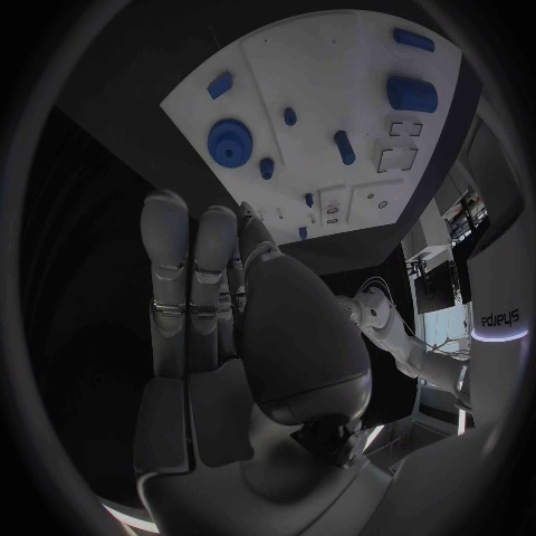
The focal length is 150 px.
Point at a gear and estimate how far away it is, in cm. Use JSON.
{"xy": [231, 142], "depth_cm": 15.9}
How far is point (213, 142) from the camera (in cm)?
16.2
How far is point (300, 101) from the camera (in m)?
0.12
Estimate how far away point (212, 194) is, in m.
0.27
